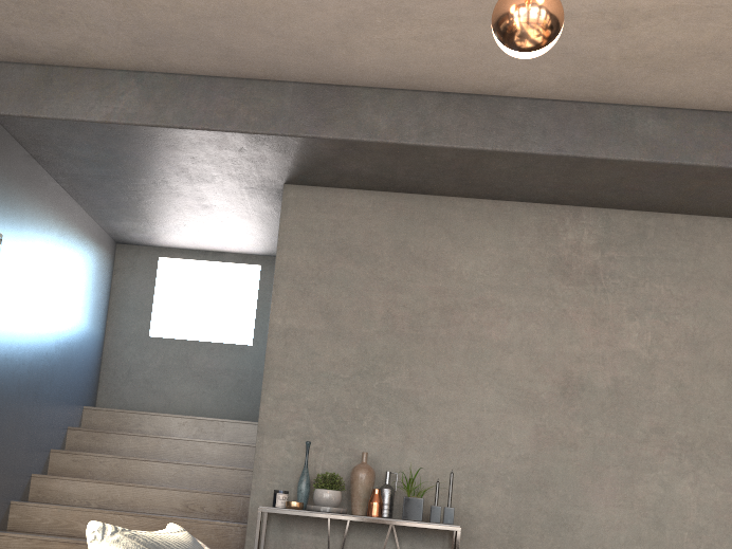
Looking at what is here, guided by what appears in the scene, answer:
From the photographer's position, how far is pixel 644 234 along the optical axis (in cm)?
563

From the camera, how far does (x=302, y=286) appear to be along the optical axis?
558cm

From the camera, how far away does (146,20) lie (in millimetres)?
4612

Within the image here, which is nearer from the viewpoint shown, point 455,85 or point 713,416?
point 455,85

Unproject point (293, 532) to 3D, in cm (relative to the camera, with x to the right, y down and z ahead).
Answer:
(-41, 148, 522)

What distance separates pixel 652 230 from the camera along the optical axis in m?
5.63

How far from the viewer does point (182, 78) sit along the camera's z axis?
16.8ft

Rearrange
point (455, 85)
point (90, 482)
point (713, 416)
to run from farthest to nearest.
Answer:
point (90, 482), point (713, 416), point (455, 85)

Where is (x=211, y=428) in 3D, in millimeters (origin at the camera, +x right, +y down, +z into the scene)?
(-1136, 1127, 6739)

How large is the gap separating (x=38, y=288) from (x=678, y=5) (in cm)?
396

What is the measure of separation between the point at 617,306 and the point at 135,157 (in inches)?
116

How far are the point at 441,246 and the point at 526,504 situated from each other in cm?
158

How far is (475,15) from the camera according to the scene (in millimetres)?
4325

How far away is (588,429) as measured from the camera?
17.5 ft

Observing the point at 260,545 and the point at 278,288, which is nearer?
the point at 260,545

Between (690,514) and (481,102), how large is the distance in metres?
2.56

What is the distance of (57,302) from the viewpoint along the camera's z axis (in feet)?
20.3

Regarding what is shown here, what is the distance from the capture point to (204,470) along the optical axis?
20.1ft

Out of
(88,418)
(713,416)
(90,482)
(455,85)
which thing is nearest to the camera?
(455,85)

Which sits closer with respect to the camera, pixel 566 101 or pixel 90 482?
pixel 566 101

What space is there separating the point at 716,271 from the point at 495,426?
1.58m

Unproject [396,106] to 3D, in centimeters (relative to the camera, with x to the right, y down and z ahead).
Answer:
(15, -87, 505)

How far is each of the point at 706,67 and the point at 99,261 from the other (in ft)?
14.5
